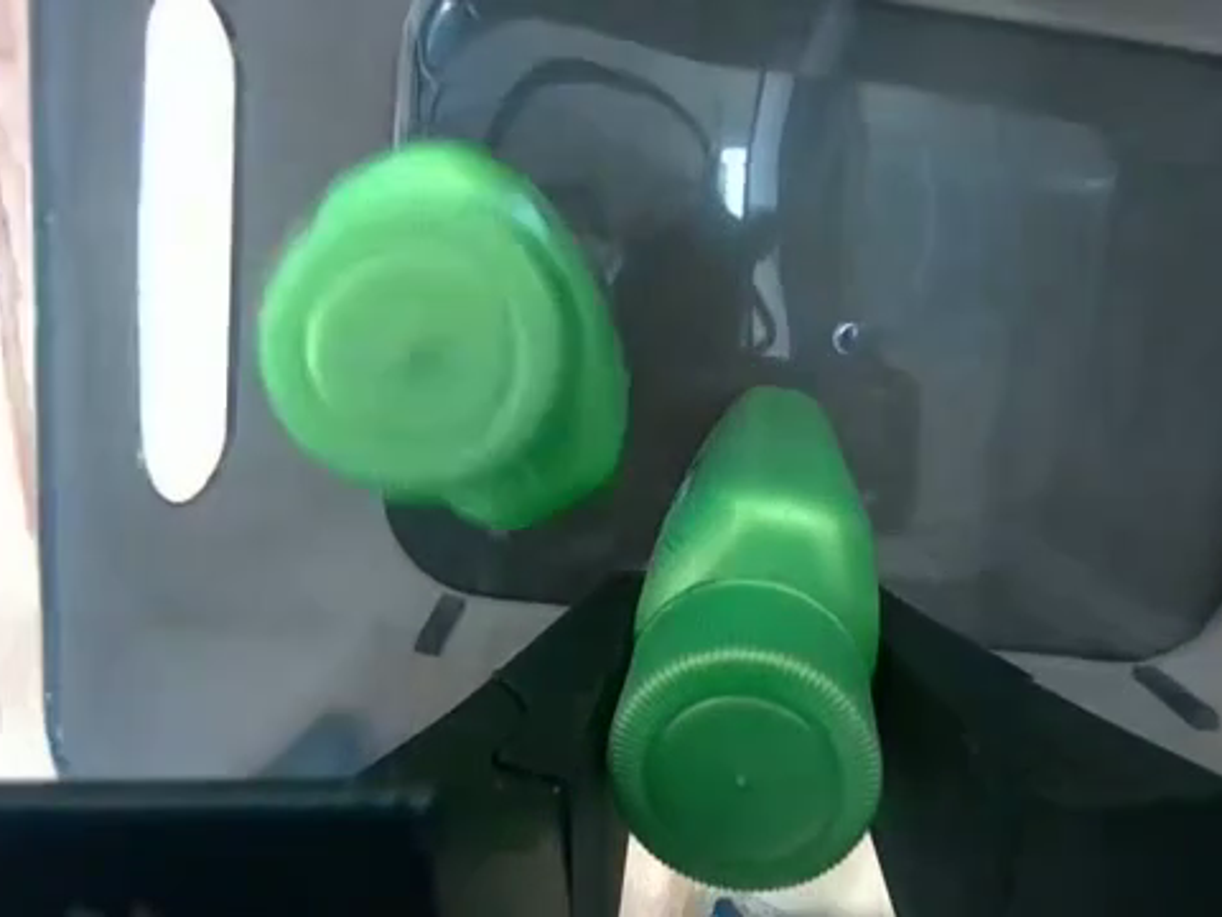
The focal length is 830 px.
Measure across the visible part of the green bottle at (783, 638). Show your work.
True size ≈ 2.4 cm
Opposite edges: (637, 638), (877, 638)
Size in the image = 877 − 637 = 240 px
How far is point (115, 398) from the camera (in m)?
0.154
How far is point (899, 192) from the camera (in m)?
0.153
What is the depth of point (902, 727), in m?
0.080
